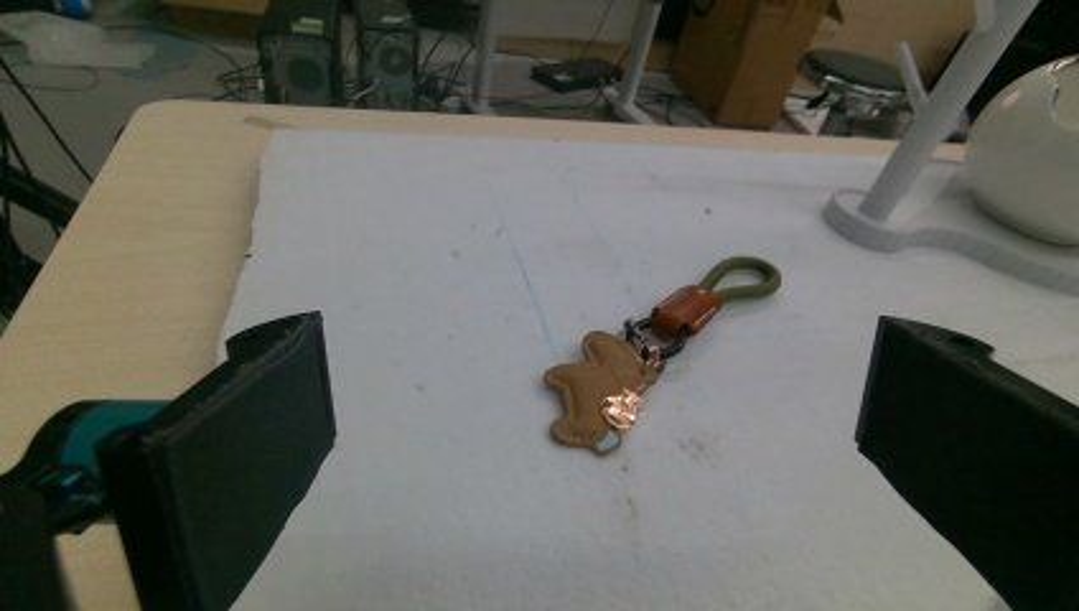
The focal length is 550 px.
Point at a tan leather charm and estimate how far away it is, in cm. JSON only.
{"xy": [601, 385], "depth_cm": 22.5}
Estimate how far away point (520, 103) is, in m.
2.067
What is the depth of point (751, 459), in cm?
22.2
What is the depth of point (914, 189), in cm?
42.5
